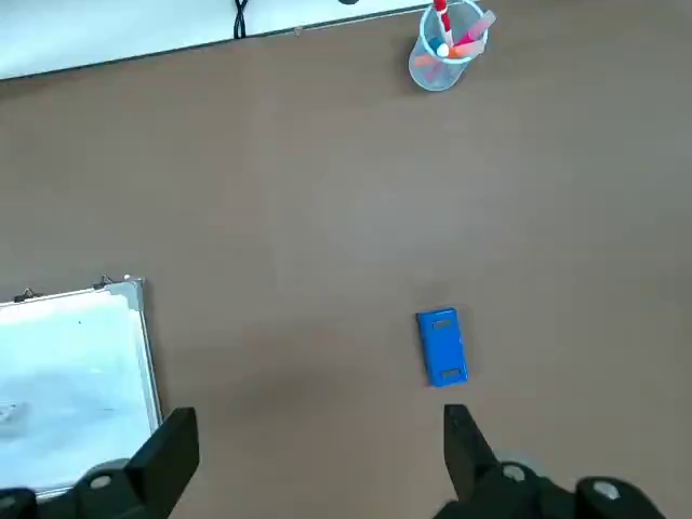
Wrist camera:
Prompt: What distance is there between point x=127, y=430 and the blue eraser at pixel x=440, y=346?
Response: The segment joining point x=127, y=430 and the blue eraser at pixel x=440, y=346 has a length of 482 millimetres.

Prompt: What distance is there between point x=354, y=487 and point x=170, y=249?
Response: The segment joining point x=354, y=487 and point x=170, y=249 has a length of 455 millimetres.

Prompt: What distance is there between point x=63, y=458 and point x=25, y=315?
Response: The segment joining point x=63, y=458 and point x=25, y=315 has a length of 222 millimetres.

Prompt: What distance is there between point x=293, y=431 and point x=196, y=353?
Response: The segment joining point x=293, y=431 and point x=196, y=353 has a length of 189 millimetres.

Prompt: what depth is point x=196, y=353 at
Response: Point x=196, y=353 appears at a camera distance of 628 millimetres.

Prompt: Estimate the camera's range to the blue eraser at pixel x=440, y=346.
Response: The estimated depth of the blue eraser at pixel x=440, y=346 from the camera is 601 millimetres.

